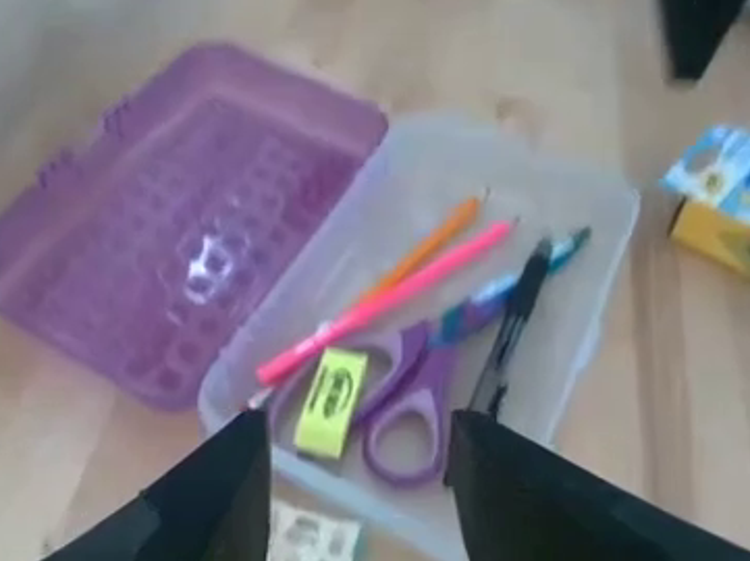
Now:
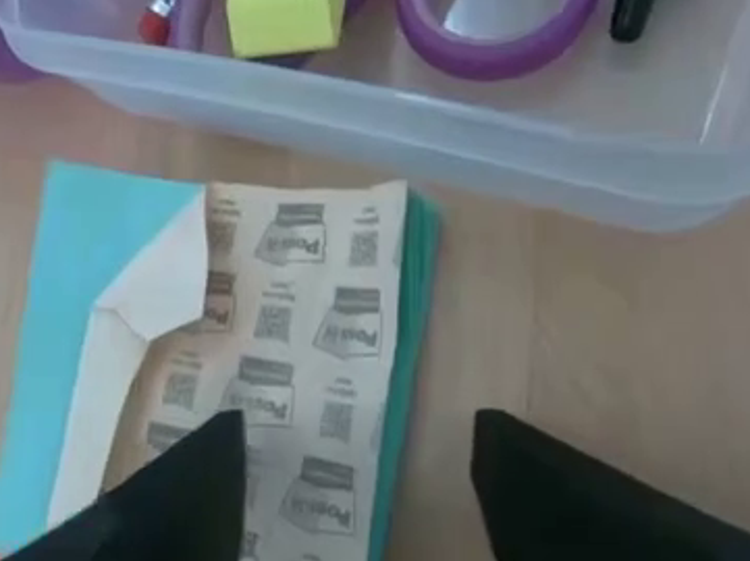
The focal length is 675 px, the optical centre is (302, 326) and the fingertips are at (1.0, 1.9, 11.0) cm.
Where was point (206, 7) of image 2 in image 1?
[282, 417]
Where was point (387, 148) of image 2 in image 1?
[356, 510]
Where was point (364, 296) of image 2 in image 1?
out of view
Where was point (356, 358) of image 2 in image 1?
out of view
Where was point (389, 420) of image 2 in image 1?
out of view
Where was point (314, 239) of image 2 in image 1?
[313, 537]
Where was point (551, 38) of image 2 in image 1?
[422, 476]
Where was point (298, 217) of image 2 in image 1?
[306, 525]
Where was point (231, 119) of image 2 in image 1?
[286, 476]
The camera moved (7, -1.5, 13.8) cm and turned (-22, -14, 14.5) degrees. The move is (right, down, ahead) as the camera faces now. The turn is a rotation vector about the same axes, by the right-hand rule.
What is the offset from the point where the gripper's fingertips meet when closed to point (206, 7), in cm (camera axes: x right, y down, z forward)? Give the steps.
In image 1: (282, 417)
Lens distortion: small
Without the rotation = (282, 417) rotated by (22, 14, -14.5) degrees = (442, 134)
Parallax in x = 442 - 206 = 236 px
Pixels from centre = 442 - 302 = 140 px
Depth = (focal length * move right - pixels from centre * move ahead) / parallax = (675 * 7 - 140 * 13.8) / 236 = (4725 - 1932) / 236 = 2793 / 236 = 11.8 cm
Right of the camera = (x - centre x) * depth / focal length = (206 - 302) * 11.8 / 675 = -1.7 cm
Down from the camera = (y - centre y) * depth / focal length = (7 - 326) * 11.8 / 675 = -5.6 cm
Offset = (right, down, depth) - fingertips = (-1.7, -5.6, 11.8) - (1.0, 1.9, 11.0) = (-2.7, -7.5, 0.8) cm
Is that point where the fingertips would close? no
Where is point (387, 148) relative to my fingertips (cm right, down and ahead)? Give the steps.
In image 1: (356, 510)
Lens distortion: small
Without the rotation = (356, 510) rotated by (22, 14, -14.5) degrees = (539, 209)
Parallax in x = 539 - 387 = 152 px
Pixels from centre = 539 - 302 = 237 px
Depth = (focal length * move right - pixels from centre * move ahead) / parallax = (675 * 7 - 237 * 13.8) / 152 = (4725 - 3270.6) / 152 = 1454.4 / 152 = 9.6 cm
Right of the camera = (x - centre x) * depth / focal length = (387 - 302) * 9.6 / 675 = 1.2 cm
Down from the camera = (y - centre y) * depth / focal length = (148 - 326) * 9.6 / 675 = -2.5 cm
Offset = (right, down, depth) - fingertips = (1.2, -2.5, 9.6) - (1.0, 1.9, 11.0) = (0.2, -4.4, -1.4) cm
Is that point where the fingertips would close? no
